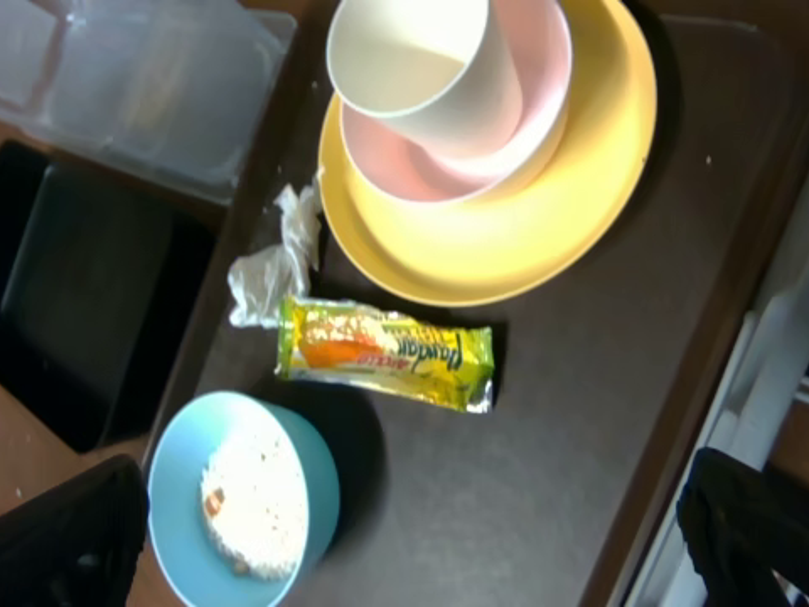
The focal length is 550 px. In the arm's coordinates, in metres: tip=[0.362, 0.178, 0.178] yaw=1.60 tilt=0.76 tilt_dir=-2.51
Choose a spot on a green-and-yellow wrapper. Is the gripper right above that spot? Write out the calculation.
Green-and-yellow wrapper: at (351, 344)
Going straight down, the gripper lands at: (592, 439)
Gap right in the picture ≈ -0.128 m
Gap up in the picture ≈ 0.048 m
Picture right, in the arm's axes = (cos(yaw), sin(yaw)) = (cos(1.60), sin(1.60)) = (-0.029, 1.000)
Picture up, in the arm's axes = (-sin(yaw), cos(yaw)) = (-1.000, -0.029)
Move = gap right * picture right + gap up * picture up = -0.128 * (-0.029, 1.000) + 0.048 * (-1.000, -0.029) = (-0.044, -0.129) m
Target = tip + move = (0.362, 0.178) + (-0.044, -0.129) = (0.318, 0.049) m
Distance to move = sqrt((-0.044)^2 + (-0.129)^2) = 0.136 m
Lined up (within 0.02 m)? 0.136 >= 0.02, so no
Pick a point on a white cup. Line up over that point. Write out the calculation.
White cup: at (418, 53)
Going straight down, the gripper lands at: (592, 439)
Gap right in the picture ≈ -0.047 m
Gap up in the picture ≈ 0.161 m
Picture right, in the arm's axes = (cos(yaw), sin(yaw)) = (cos(1.60), sin(1.60)) = (-0.029, 1.000)
Picture up, in the arm's axes = (-sin(yaw), cos(yaw)) = (-1.000, -0.029)
Move = gap right * picture right + gap up * picture up = -0.047 * (-0.029, 1.000) + 0.161 * (-1.000, -0.029) = (-0.160, -0.052) m
Target = tip + move = (0.362, 0.178) + (-0.160, -0.052) = (0.202, 0.126) m
Distance to move = sqrt((-0.160)^2 + (-0.052)^2) = 0.168 m
Lined up before the move (within 0.02 m)? 0.168 >= 0.02, so no
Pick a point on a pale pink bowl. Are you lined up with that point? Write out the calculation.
Pale pink bowl: at (418, 177)
Going straight down, the gripper lands at: (592, 439)
Gap right in the picture ≈ -0.078 m
Gap up in the picture ≈ 0.133 m
Picture right, in the arm's axes = (cos(yaw), sin(yaw)) = (cos(1.60), sin(1.60)) = (-0.029, 1.000)
Picture up, in the arm's axes = (-sin(yaw), cos(yaw)) = (-1.000, -0.029)
Move = gap right * picture right + gap up * picture up = -0.078 * (-0.029, 1.000) + 0.133 * (-1.000, -0.029) = (-0.131, -0.082) m
Target = tip + move = (0.362, 0.178) + (-0.131, -0.082) = (0.231, 0.096) m
Distance to move = sqrt((-0.131)^2 + (-0.082)^2) = 0.155 m
Lined up (within 0.02 m)? 0.155 >= 0.02, so no
